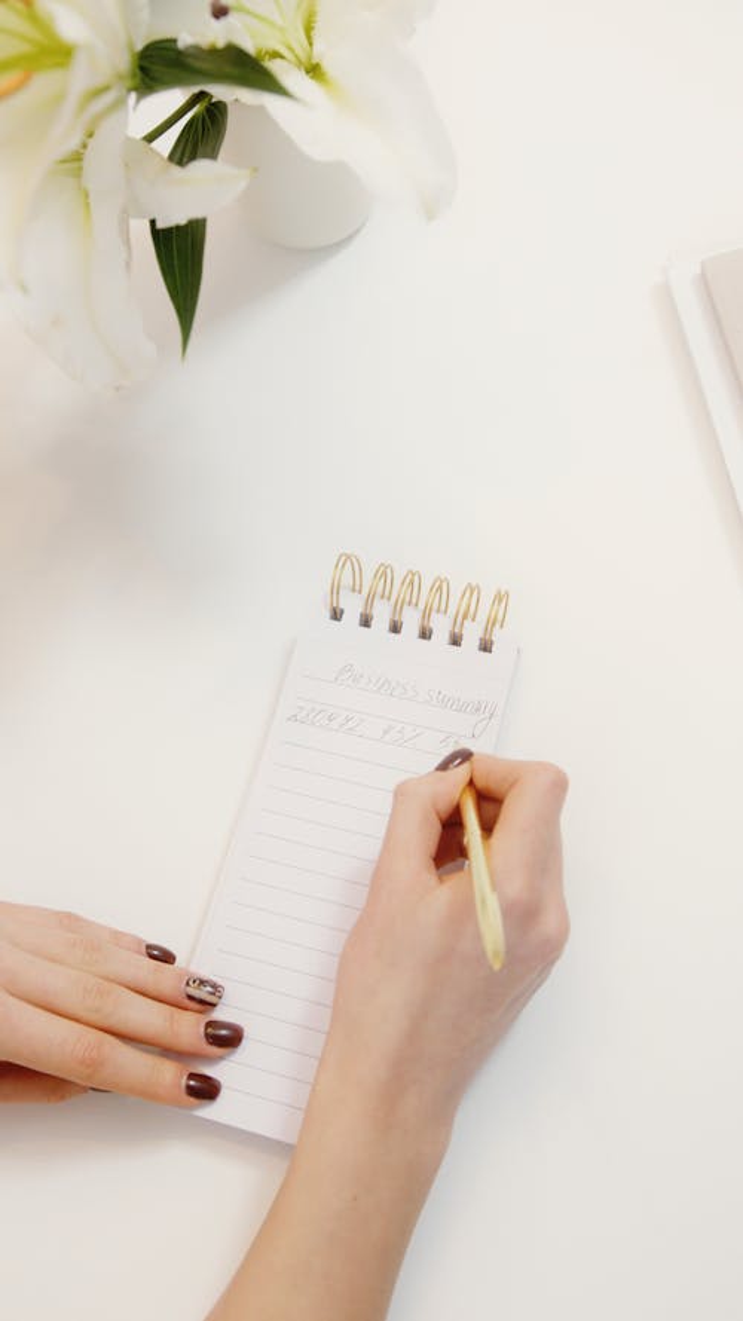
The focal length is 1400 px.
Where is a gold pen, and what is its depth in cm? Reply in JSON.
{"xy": [482, 881], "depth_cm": 39.1}
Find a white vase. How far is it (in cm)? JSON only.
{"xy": [293, 186], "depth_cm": 50.1}
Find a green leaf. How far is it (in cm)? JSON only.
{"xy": [195, 231], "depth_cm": 45.4}
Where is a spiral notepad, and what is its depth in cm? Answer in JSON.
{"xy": [335, 813], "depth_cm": 46.7}
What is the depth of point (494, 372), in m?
0.52
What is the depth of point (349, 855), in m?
0.46
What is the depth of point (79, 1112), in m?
0.44
